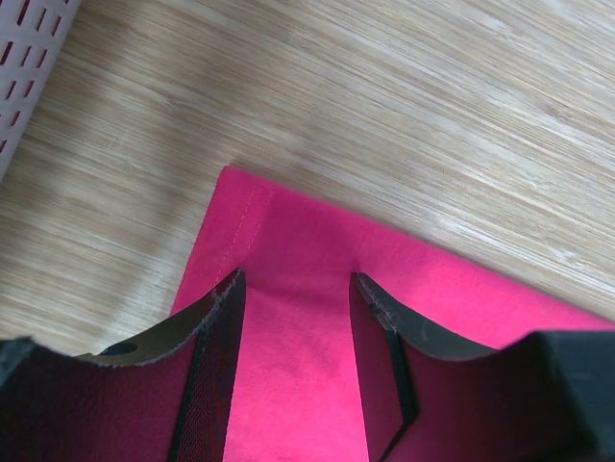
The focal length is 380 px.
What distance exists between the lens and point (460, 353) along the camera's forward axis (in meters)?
0.070

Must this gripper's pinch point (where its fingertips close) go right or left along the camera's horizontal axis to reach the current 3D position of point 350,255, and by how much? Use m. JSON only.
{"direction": "right", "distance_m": 0.021}

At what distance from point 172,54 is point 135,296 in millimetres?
97

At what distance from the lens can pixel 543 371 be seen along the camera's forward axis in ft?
0.123

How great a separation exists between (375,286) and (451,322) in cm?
6.3

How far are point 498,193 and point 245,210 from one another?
104 millimetres

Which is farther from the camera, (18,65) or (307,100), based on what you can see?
(307,100)

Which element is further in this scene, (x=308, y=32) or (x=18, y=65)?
(x=308, y=32)

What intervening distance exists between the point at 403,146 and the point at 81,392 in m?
0.134

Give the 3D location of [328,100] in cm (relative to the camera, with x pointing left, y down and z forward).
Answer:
(-0.8, -5.1, 14.4)

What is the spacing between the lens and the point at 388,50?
14.1 cm

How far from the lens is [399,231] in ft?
0.516

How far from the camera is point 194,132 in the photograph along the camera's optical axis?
5.67 inches

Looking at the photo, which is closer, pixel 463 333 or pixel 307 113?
pixel 307 113

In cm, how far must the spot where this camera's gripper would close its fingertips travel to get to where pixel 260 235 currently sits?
2.4

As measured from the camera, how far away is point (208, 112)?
5.61 inches

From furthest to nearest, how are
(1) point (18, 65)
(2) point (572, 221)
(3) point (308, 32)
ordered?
(2) point (572, 221), (3) point (308, 32), (1) point (18, 65)

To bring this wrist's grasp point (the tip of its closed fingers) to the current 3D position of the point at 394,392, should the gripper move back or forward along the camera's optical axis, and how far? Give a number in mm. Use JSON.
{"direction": "back", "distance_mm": 69}

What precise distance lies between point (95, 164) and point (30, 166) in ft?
0.081

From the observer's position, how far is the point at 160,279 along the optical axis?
0.513ft

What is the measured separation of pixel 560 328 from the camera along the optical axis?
0.562ft

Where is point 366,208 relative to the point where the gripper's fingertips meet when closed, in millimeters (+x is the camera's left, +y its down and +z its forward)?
(-27, -28, 5)

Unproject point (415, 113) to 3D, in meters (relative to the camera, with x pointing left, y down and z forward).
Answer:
(-0.042, -0.047, 0.147)

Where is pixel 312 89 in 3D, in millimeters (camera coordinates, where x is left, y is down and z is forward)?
(-2, -54, 143)

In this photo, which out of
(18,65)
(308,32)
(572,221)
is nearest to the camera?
(18,65)

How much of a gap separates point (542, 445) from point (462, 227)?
129 millimetres

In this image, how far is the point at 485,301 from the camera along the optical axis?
16.6 centimetres
